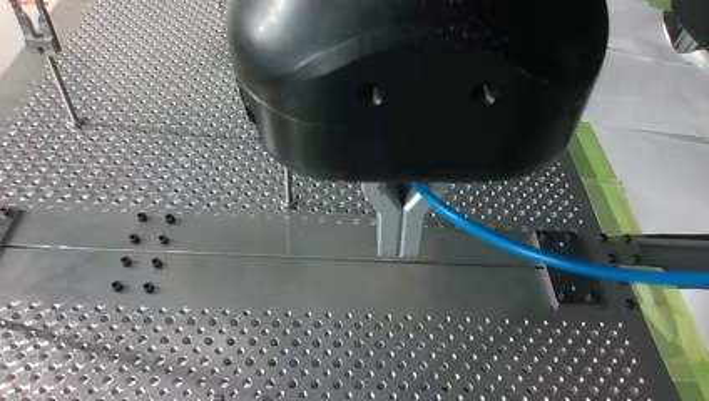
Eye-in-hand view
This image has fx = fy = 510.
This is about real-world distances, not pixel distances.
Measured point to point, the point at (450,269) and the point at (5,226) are 47.5 centimeters apart.
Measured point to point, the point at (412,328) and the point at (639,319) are 24.3 centimeters apart.
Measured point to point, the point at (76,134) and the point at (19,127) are 7.2 centimeters apart.
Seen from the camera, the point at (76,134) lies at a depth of 64.3 centimeters.
